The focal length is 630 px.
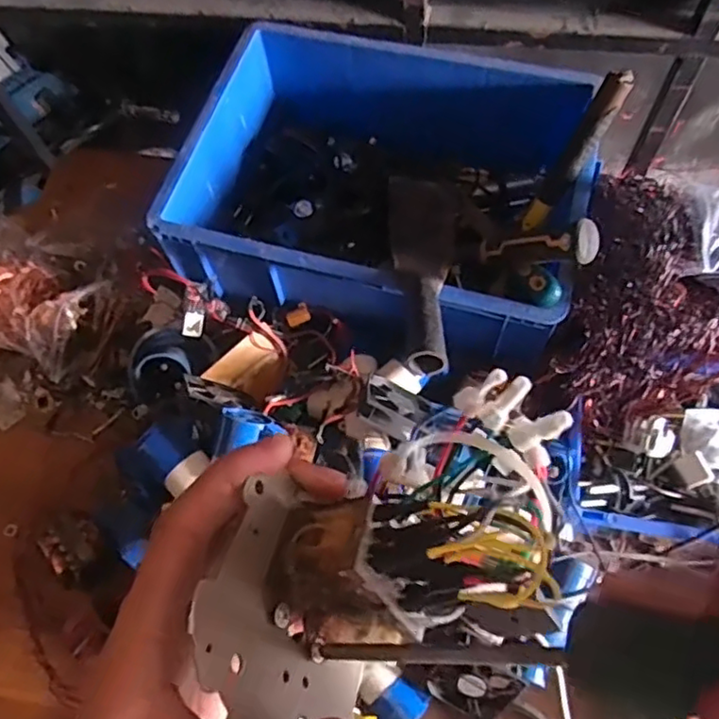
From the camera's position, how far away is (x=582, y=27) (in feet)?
2.69

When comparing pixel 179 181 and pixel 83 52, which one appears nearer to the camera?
pixel 179 181

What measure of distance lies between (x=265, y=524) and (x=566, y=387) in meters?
0.54

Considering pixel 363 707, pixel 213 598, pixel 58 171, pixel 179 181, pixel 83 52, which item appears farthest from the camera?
pixel 83 52

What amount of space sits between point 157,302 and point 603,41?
69.3 centimetres

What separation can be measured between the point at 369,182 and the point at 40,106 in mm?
953

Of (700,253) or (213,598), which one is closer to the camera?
(213,598)

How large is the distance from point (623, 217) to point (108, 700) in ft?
2.15

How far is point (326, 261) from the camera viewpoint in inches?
27.05

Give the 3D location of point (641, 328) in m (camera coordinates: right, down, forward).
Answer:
(0.287, -0.031, 0.640)

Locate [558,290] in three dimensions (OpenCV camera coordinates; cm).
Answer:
(20.2, -7.0, 63.6)

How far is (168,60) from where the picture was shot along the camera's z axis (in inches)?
64.56

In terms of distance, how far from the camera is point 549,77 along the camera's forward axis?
809mm

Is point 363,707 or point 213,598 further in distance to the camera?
point 363,707

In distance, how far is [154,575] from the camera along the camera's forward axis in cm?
18.7

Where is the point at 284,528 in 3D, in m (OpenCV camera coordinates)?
(-0.025, 0.057, 0.210)

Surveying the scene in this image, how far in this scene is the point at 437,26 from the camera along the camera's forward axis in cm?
84.1

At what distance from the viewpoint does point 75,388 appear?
835mm

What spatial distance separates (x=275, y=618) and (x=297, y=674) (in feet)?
0.07

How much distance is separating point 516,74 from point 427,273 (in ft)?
1.08

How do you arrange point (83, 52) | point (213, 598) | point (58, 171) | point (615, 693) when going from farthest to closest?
point (83, 52)
point (58, 171)
point (213, 598)
point (615, 693)

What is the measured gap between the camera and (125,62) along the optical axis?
5.357ft

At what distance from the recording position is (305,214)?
2.813 feet
